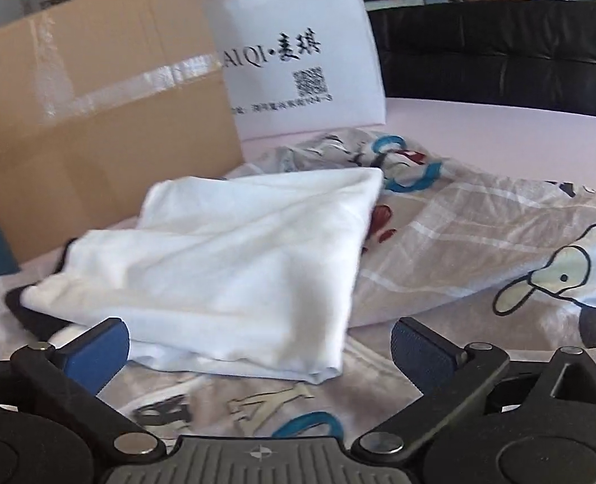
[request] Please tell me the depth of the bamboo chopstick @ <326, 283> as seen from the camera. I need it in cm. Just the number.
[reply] Not in view
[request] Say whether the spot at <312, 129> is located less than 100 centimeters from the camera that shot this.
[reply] Yes
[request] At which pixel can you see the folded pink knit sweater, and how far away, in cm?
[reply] Not visible
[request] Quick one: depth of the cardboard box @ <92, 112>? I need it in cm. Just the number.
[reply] 42.2
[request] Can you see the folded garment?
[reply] Yes
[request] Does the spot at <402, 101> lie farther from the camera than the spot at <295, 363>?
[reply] Yes
